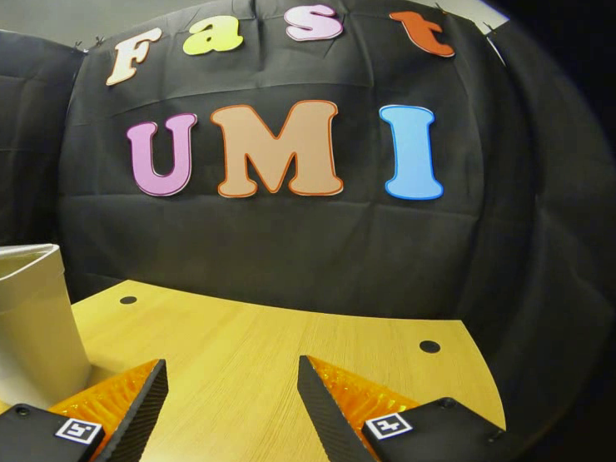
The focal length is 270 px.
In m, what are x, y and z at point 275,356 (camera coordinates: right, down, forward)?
(-0.050, 0.274, 0.481)

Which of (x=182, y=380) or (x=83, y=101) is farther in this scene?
(x=83, y=101)

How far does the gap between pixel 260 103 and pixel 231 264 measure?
1.871 ft

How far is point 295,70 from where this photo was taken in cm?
73.2

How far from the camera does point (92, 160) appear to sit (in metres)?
0.866

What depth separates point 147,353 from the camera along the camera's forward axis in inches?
16.62

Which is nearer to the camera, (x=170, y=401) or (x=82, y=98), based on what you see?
(x=170, y=401)

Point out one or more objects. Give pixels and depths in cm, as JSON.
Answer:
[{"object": "wooden desktop", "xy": [281, 389], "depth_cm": 38.1}, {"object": "bin", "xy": [11, 327], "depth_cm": 14.7}]

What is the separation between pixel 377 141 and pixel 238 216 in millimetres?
469

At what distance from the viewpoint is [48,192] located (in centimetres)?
85.5

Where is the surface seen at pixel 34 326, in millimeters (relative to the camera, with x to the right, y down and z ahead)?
(-320, 124, 184)

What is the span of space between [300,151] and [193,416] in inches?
28.80

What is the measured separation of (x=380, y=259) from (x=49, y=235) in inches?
55.46

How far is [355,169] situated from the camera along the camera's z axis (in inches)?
28.47

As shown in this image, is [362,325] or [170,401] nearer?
[170,401]

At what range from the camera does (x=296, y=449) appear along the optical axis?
9.87 inches

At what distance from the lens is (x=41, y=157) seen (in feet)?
2.582

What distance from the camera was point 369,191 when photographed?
0.722m
